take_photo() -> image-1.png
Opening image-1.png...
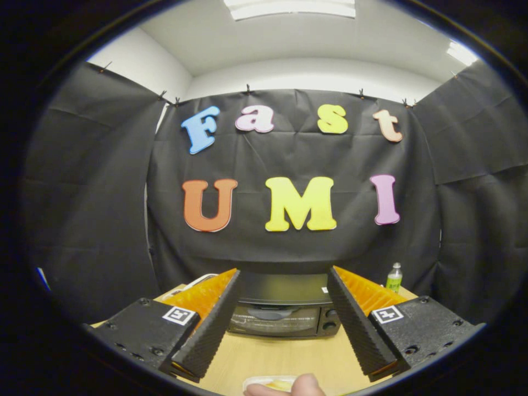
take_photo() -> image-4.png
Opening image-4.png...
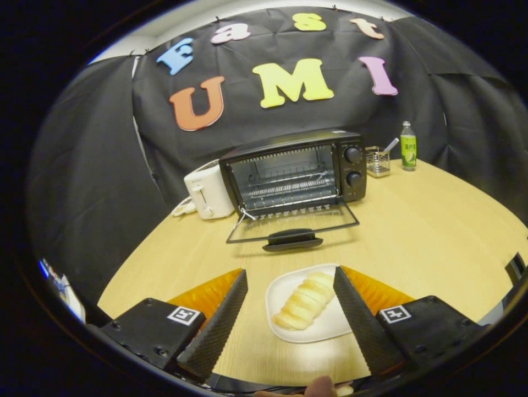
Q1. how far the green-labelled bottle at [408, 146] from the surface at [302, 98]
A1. approx. 518 mm

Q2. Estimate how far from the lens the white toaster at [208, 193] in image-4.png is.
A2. approx. 481 mm

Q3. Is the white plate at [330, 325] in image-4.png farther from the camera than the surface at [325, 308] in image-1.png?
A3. no

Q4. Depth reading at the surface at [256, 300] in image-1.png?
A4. approx. 377 mm

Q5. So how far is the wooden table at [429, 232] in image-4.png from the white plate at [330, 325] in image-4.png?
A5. approx. 287 mm

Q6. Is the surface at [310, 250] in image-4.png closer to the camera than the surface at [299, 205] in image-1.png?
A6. yes

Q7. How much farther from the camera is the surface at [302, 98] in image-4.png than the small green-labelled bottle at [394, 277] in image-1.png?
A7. 232 mm

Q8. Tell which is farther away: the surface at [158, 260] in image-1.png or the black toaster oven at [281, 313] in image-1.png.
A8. the surface at [158, 260] in image-1.png

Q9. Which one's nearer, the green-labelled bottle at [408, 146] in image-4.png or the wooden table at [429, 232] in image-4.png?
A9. the wooden table

